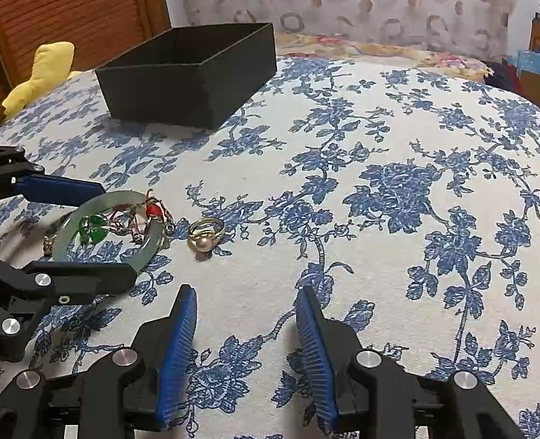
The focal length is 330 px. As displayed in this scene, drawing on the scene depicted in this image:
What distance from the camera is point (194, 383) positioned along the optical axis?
11.8 centimetres

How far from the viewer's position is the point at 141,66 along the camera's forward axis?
229 mm

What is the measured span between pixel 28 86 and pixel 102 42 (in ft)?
1.953

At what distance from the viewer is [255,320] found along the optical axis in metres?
0.138

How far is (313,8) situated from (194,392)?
2198 mm

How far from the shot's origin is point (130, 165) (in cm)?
23.0

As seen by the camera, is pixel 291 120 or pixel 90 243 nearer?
pixel 90 243

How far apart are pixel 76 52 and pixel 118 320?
115.9cm

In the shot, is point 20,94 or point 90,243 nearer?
point 90,243

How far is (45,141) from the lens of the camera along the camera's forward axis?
0.940ft

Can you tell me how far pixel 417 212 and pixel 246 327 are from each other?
11.2cm

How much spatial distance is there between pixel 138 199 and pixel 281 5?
2135mm

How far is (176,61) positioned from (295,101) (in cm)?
17.3

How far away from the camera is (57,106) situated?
0.362 metres

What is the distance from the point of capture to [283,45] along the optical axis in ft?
4.089

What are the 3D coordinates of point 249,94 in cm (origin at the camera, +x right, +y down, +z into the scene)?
(-1.7, -11.3, 28.3)

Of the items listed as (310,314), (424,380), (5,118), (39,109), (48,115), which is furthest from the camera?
(5,118)

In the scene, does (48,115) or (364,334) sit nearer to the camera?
(364,334)

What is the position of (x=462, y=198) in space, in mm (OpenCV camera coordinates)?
(118, -12, 176)

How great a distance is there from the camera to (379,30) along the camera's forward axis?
5.732 ft

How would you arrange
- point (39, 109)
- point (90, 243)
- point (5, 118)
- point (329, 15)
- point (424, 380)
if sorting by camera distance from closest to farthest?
point (424, 380), point (90, 243), point (39, 109), point (5, 118), point (329, 15)

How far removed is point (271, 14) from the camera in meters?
1.880

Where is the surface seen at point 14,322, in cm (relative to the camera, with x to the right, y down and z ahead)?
(-9.0, 3.7, 8.6)
